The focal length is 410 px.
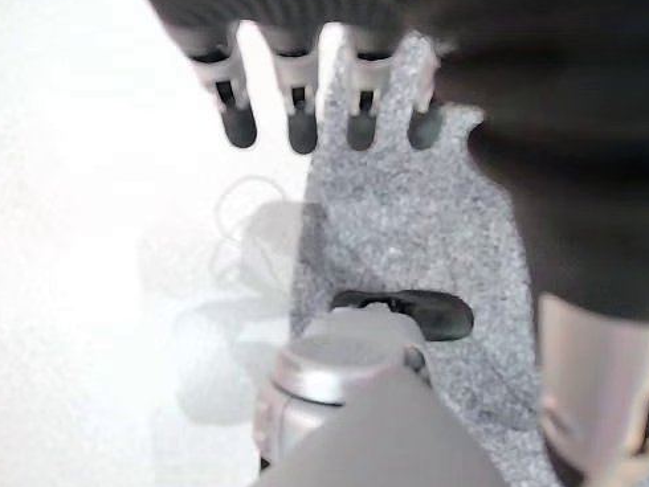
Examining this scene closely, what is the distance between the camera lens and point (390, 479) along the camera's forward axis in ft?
0.493

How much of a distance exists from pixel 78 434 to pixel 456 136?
724mm

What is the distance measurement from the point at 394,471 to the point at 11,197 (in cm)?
74.1

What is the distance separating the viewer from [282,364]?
25.8 centimetres

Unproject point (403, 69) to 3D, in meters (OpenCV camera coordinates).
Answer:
(0.117, -0.262, 0.624)

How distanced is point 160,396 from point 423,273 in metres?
0.436

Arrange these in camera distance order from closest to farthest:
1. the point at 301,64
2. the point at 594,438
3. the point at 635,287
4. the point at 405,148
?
the point at 635,287 < the point at 594,438 < the point at 301,64 < the point at 405,148

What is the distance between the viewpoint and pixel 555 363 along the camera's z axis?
3.25 inches

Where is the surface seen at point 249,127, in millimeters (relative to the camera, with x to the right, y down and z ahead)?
(-39, -60, 216)

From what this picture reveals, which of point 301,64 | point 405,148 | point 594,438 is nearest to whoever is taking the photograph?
point 594,438

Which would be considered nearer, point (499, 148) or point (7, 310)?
point (499, 148)

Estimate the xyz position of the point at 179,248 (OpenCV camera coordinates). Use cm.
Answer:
(-22.2, 0.7, 64.5)

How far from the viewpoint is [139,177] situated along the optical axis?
652 mm

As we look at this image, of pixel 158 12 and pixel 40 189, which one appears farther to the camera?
pixel 40 189

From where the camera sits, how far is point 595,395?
8.0cm

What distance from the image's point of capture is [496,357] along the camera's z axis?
1.970 feet

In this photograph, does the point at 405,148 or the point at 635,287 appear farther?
the point at 405,148

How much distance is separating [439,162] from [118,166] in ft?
1.605

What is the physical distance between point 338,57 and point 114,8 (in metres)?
0.359

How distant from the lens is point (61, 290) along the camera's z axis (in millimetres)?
658

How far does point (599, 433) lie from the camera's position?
8.5cm

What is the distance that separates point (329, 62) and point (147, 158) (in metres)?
0.314

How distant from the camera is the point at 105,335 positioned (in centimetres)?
65.1
